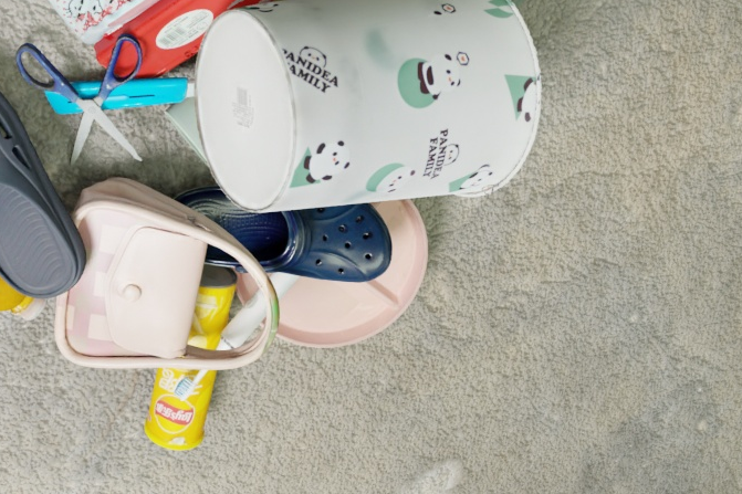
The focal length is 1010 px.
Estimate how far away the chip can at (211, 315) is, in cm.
116.0
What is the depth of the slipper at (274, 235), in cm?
108.1
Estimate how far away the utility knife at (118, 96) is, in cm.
102.1
